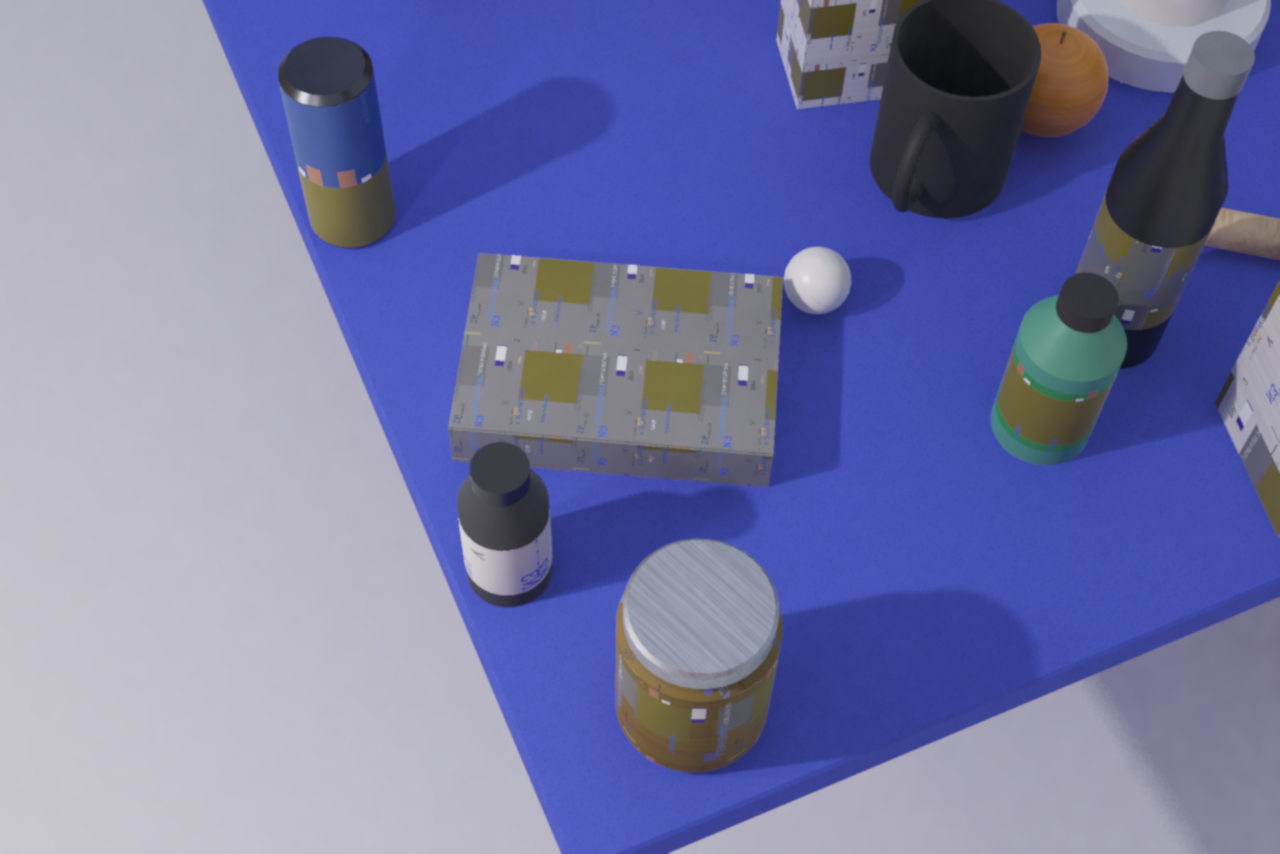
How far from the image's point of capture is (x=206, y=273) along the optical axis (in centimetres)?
187.1

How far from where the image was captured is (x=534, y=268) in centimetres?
102.8

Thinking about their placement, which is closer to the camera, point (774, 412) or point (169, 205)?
point (774, 412)

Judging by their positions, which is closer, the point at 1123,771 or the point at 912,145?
the point at 912,145

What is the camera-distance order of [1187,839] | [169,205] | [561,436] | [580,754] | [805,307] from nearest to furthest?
[580,754], [561,436], [805,307], [1187,839], [169,205]

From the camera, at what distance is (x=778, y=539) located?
97.3 cm

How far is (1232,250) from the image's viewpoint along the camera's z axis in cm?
107.8

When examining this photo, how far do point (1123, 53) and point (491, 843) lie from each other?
0.854 m

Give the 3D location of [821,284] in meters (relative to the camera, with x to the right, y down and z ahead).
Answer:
(0.106, -0.083, 1.026)

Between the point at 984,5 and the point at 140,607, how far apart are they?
3.289ft

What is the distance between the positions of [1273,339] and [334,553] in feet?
3.269

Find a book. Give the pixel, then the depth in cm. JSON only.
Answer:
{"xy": [621, 369], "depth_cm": 99.1}

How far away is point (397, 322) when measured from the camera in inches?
41.27

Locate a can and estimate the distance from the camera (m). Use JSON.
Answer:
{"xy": [338, 140], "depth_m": 0.991}

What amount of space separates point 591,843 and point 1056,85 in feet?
1.791

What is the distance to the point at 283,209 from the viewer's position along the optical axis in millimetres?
1920

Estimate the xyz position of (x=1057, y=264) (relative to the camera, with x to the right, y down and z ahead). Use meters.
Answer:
(0.257, -0.100, 1.080)

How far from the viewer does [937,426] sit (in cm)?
101.5

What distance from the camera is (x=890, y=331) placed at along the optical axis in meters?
1.051
